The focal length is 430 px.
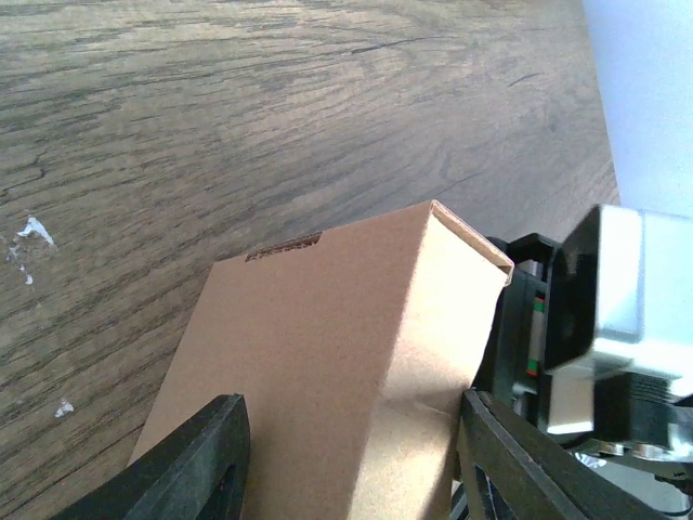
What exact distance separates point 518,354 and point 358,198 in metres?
0.132

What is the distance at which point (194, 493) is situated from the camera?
69mm

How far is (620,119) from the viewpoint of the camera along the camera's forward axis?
0.572m

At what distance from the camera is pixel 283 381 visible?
0.343 ft

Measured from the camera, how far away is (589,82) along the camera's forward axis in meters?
0.512

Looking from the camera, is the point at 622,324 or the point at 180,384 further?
the point at 180,384

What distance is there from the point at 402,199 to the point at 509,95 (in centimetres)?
18.3

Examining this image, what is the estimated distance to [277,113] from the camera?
0.708 feet

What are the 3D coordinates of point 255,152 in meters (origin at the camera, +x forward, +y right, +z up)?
(0.206, -0.047, 0.054)

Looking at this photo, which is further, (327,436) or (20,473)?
(20,473)

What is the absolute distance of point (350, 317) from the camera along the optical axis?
97mm

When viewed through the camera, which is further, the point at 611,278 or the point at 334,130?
the point at 334,130

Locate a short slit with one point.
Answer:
(284, 247)

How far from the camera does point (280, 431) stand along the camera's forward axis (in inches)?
3.77

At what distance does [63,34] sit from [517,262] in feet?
0.647

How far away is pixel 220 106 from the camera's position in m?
0.195

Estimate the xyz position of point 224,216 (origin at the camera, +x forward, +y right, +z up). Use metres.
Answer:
(0.194, -0.058, 0.022)

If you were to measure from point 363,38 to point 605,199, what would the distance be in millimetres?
425
